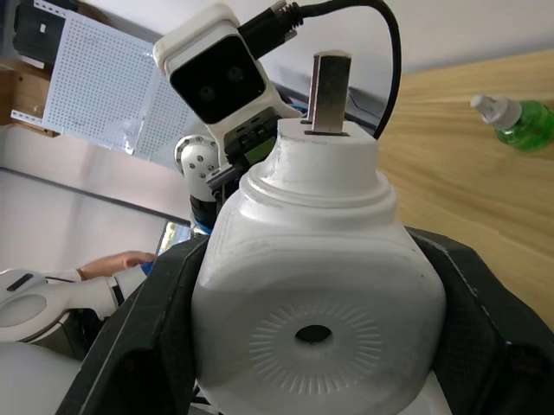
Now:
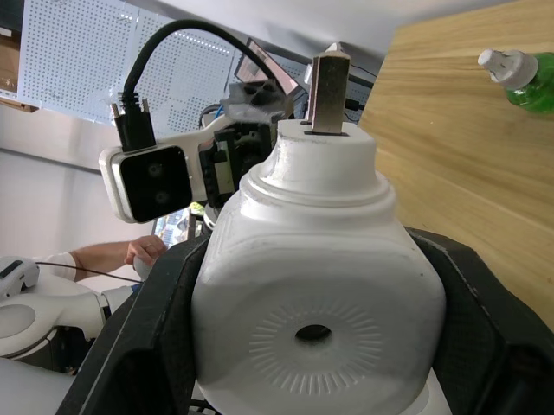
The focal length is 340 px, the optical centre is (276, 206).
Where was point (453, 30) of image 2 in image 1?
[450, 79]
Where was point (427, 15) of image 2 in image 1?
[428, 66]
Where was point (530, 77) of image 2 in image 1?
[515, 119]
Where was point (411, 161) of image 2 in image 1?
[413, 193]
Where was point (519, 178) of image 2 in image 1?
[509, 207]
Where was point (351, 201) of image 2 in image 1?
moved
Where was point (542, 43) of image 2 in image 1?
[526, 93]
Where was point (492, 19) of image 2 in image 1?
[484, 71]
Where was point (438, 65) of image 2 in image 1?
[437, 108]
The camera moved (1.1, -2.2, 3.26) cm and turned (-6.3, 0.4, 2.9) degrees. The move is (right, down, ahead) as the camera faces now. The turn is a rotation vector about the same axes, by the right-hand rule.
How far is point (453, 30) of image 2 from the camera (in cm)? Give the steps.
In image 1: (450, 79)
Lens distortion: small
Corrected for the turn = (450, 79) rotated by (6.3, -0.4, -2.9) degrees = (448, 26)
Shift in x = 448 - 453 = -5 px, too small to triangulate
Estimated depth ≈ 43.2 cm
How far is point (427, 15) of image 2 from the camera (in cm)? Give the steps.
In image 1: (428, 66)
Lens distortion: small
Corrected for the turn = (428, 66) rotated by (6.3, -0.4, -2.9) degrees = (425, 12)
Shift in y = 12 - 15 = -3 px, too small to triangulate
Estimated depth ≈ 53.5 cm
